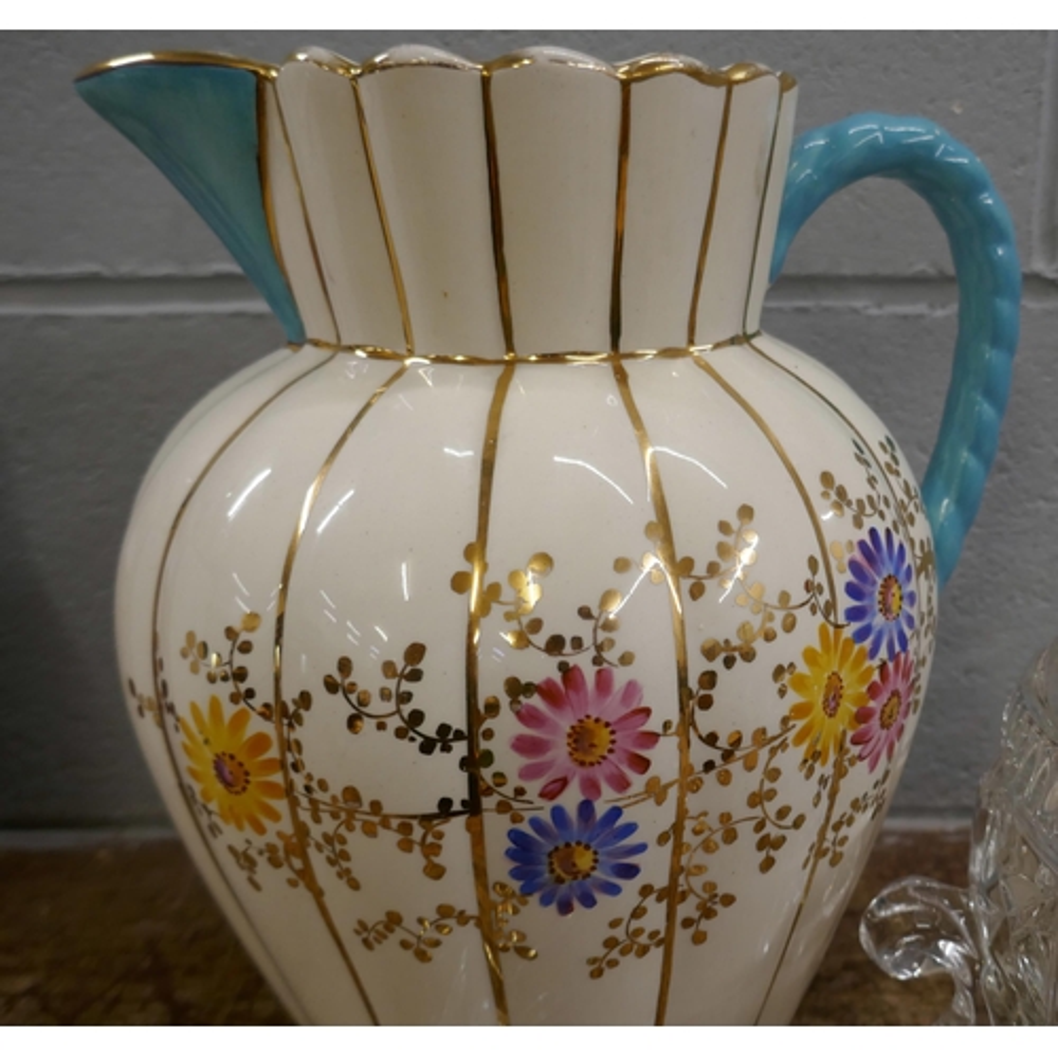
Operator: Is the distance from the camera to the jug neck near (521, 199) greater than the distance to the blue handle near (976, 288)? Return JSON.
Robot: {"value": false}
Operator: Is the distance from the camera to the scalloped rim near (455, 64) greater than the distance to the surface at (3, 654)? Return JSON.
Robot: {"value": false}
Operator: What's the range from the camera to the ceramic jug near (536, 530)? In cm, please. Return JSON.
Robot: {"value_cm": 40.2}
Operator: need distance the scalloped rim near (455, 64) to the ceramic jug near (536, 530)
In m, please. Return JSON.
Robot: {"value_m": 0.116}
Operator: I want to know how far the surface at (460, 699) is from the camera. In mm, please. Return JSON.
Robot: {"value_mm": 401}
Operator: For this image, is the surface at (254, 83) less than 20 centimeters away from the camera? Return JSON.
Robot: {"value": false}
